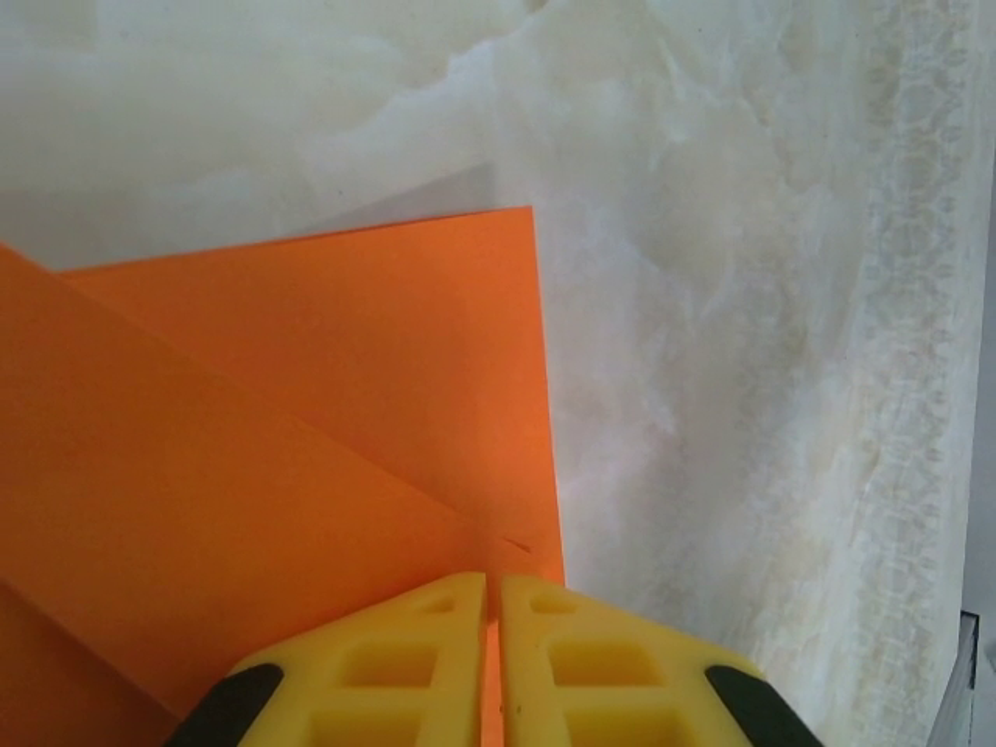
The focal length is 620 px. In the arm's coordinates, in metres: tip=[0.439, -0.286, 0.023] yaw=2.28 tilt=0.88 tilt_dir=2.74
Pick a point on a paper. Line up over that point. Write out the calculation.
Paper: pixel (312, 420)
Where the gripper would land: (465, 590)
Offset right in the image ≈ -0.030 m
Offset up in the image ≈ 0.032 m
Image right, in the arm's axes = (cos(yaw), sin(yaw)) = (cos(2.28), sin(2.28)) = (-0.651, 0.759)
Image up, in the arm's axes = (-sin(yaw), cos(yaw)) = (-0.759, -0.651)
Move = offset right × image right + offset up × image up = -0.030 × (-0.651, 0.759) + 0.032 × (-0.759, -0.651) = (-0.005, -0.044) m
New position = tip + move = (0.439, -0.286) + (-0.005, -0.044) = (0.434, -0.330) m
Length of the move = √((-0.005)² + (-0.044)²) = 0.044 m
Lined up to begin with (within 0.02 m)? 0.044 ≥ 0.02, so no
